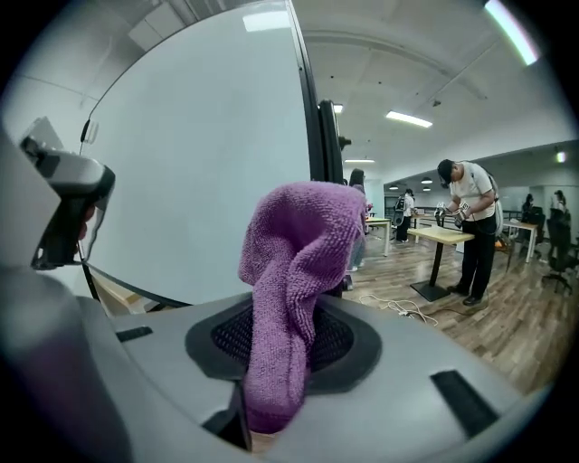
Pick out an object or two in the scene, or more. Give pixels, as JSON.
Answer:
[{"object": "purple cloth", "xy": [298, 263]}]

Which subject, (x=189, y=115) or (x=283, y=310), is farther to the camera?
(x=189, y=115)

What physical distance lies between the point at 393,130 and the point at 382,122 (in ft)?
1.736

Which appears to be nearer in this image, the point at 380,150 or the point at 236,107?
the point at 236,107

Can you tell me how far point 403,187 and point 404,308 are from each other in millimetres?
4790

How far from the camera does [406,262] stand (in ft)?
6.575

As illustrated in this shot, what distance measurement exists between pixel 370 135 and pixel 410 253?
3863mm

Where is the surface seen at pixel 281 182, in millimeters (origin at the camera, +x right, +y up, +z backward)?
(-7, 61, -179)

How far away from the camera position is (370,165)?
14.213 feet

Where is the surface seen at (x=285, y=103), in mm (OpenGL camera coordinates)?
(-2, 181, -159)

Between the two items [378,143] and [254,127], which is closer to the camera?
[254,127]

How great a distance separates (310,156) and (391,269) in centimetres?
258.1

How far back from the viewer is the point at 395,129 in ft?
9.445

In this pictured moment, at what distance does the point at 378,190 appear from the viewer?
450.9 cm

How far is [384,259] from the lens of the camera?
2.343 m

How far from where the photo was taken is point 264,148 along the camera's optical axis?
0.579 feet

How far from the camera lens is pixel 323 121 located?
0.154 m

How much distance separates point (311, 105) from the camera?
0.155 metres
